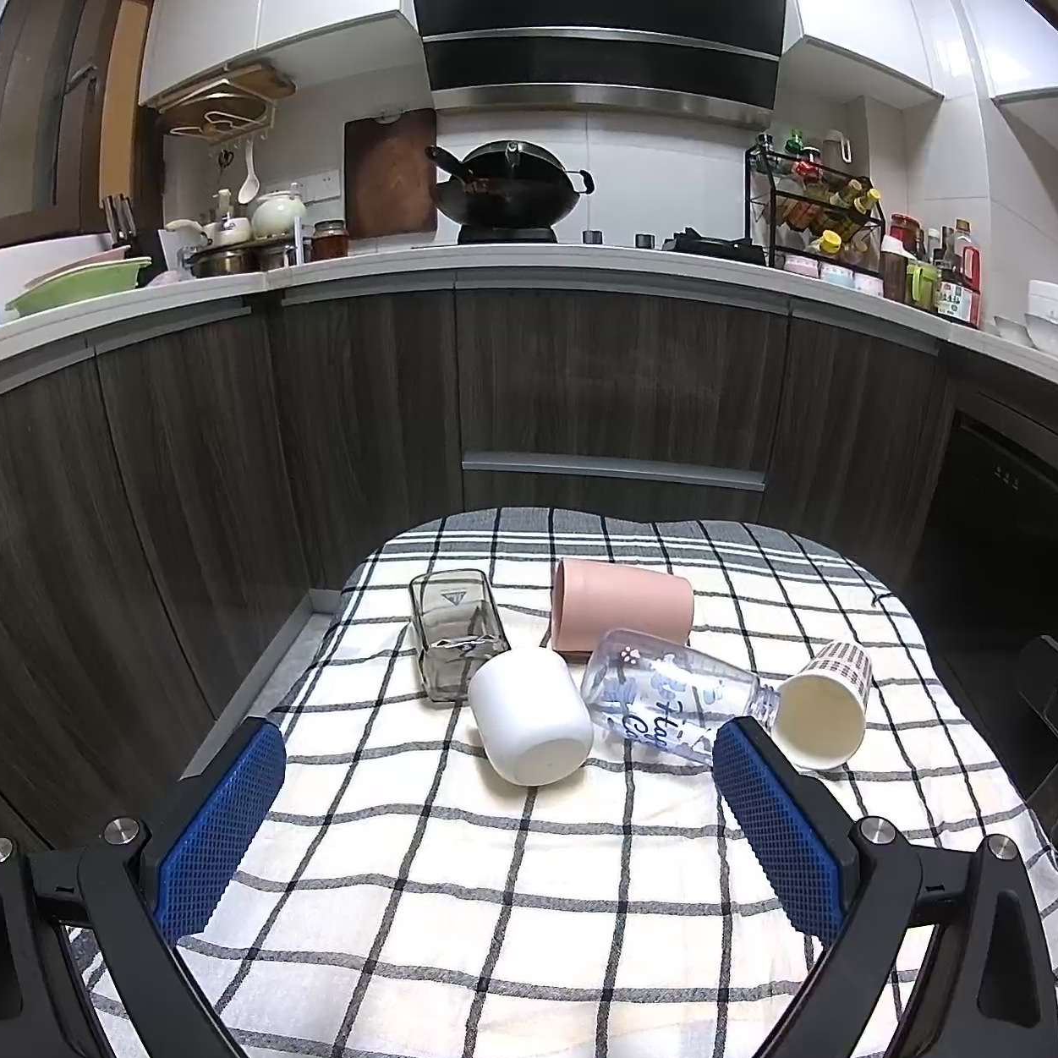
the depth move for the pink cup at pixel (x=619, y=608) to reach the checked cloth at pixel (x=505, y=887), relative to the camera, is closer
For it to be horizontally centred in the picture, the checked paper cup at pixel (x=827, y=706) would have to travel to the left.
For the checked cloth at pixel (x=505, y=887) to get to the checked paper cup at pixel (x=827, y=706), it must be dragged across the image to the right.
direction to move the checked paper cup at pixel (x=827, y=706) to reach the pink cup at pixel (x=619, y=608), left or right: left
